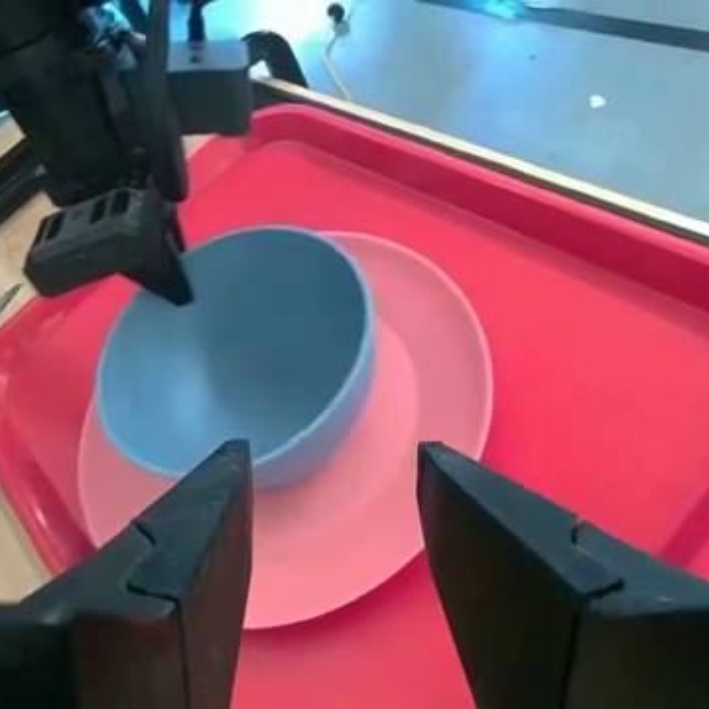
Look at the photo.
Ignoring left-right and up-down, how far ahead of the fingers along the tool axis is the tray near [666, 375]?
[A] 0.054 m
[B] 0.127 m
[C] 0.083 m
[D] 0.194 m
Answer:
[D]
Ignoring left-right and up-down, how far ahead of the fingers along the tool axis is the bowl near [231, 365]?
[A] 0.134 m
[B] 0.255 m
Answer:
[B]
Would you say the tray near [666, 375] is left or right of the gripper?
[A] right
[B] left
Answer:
[A]
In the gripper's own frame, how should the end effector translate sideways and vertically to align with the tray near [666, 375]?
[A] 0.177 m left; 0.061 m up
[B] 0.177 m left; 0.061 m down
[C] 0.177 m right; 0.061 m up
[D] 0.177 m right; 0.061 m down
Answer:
[D]
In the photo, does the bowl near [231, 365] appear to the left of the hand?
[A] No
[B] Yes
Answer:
[B]
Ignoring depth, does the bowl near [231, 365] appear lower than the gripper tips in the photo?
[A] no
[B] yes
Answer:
[A]
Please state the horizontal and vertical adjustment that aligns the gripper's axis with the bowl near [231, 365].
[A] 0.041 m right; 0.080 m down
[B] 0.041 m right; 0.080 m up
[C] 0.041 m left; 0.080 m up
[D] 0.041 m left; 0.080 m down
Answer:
[D]
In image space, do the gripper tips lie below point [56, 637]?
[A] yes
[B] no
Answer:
[B]
